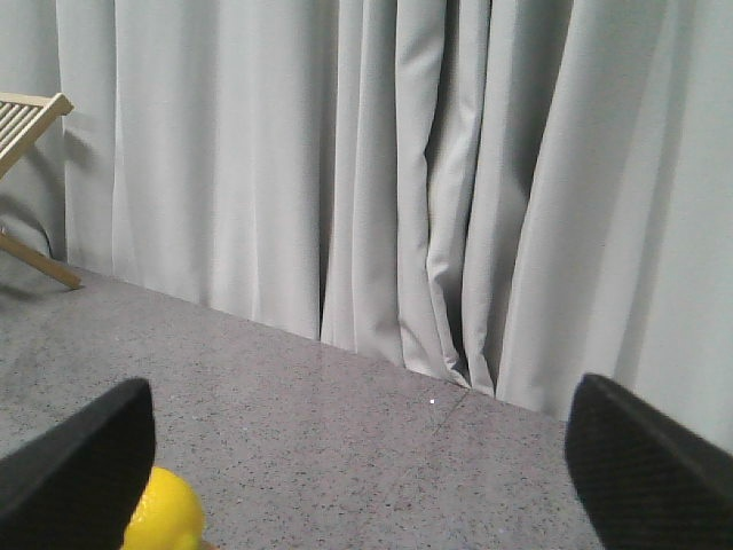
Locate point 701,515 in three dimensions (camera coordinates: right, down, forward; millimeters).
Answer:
(45, 34, 77)

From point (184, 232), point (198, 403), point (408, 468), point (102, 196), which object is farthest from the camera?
point (102, 196)

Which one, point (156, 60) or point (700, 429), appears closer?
point (700, 429)

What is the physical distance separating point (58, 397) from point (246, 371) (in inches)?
7.24

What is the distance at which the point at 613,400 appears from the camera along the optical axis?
0.102 meters

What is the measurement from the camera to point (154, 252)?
82.5cm

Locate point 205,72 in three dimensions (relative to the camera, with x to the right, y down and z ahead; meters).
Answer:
(-0.217, -0.250, 0.743)

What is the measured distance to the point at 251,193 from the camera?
2.433 feet

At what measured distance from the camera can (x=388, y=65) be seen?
1.901 ft

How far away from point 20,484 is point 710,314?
0.570 meters

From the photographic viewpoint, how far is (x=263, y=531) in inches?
16.11

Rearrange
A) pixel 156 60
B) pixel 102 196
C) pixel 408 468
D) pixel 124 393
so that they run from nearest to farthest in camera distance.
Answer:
pixel 124 393 < pixel 408 468 < pixel 156 60 < pixel 102 196

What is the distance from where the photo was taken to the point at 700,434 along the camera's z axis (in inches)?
21.11

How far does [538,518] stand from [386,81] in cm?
42.8

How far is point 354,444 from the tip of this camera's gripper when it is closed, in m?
0.422

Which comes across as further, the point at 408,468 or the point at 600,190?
the point at 600,190

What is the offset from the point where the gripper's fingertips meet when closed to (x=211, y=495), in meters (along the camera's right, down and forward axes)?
(-0.125, 0.149, 0.323)

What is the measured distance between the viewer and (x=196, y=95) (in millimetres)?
746

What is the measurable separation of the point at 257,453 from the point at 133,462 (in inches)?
16.32

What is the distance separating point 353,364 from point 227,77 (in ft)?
1.319

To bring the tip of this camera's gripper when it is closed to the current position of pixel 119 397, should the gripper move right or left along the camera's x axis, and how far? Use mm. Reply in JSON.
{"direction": "left", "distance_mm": 46}

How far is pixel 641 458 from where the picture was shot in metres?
0.092

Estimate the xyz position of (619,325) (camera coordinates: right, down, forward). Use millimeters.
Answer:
(246, 62, 560)

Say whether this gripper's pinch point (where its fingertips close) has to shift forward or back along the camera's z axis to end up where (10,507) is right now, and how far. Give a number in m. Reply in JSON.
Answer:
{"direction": "back", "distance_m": 0.047}

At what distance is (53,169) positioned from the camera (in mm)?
882

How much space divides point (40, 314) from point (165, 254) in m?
0.173
